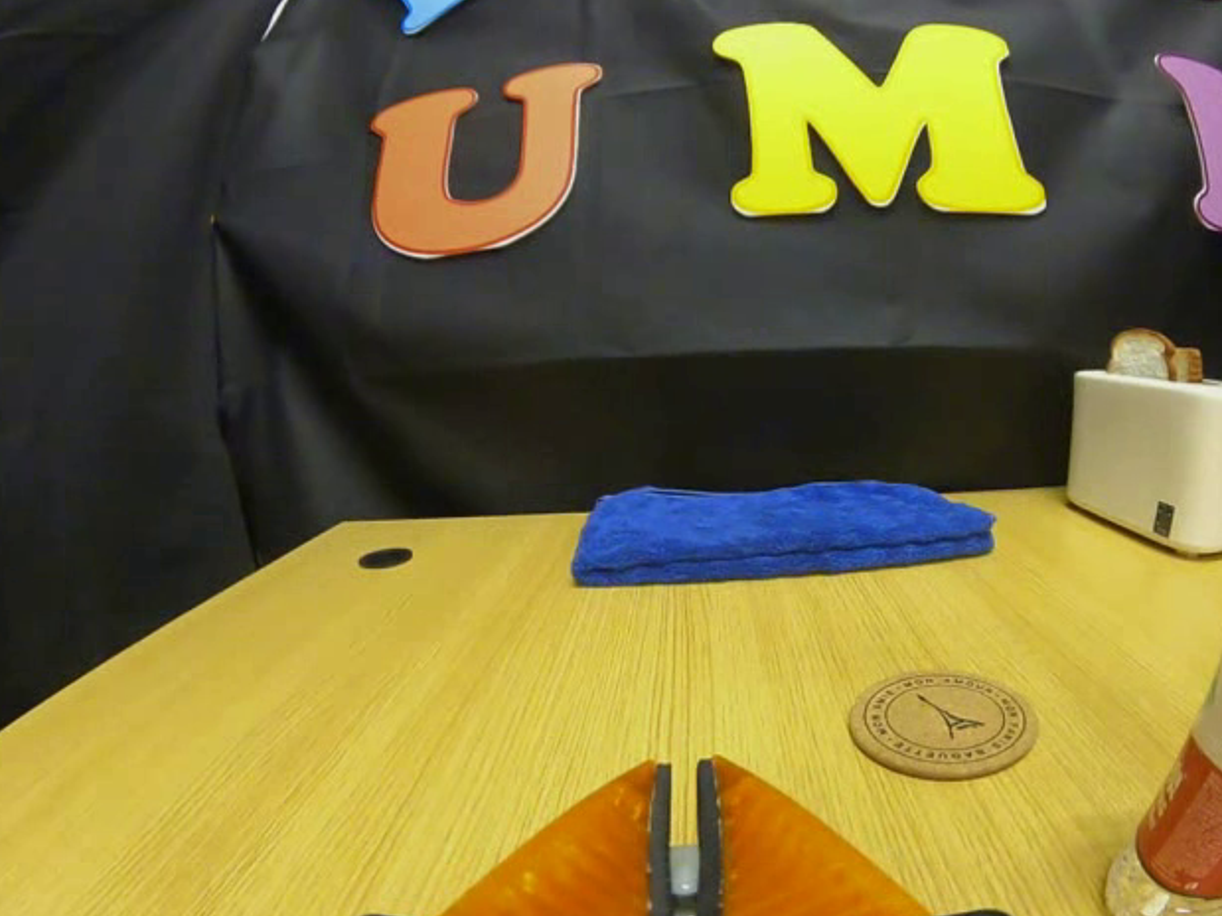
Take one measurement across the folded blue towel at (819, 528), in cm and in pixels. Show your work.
Real span ≈ 33.4 cm
Opposite edges: (579, 539), (994, 520)
Apparent span = sqrt((994 - 579)^2 + (539 - 520)^2) = 415 px
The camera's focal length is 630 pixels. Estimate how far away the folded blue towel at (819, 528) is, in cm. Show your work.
Distance = focal length * real span / apparent span = 630 * 33.4 / 415 = 50.7 cm
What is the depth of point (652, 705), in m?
0.299
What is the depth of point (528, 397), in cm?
63.9
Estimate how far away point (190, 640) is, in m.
0.355
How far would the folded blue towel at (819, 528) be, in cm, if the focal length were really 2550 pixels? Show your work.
Distance = focal length * real span / apparent span = 2550 * 33.4 / 415 = 205.2 cm
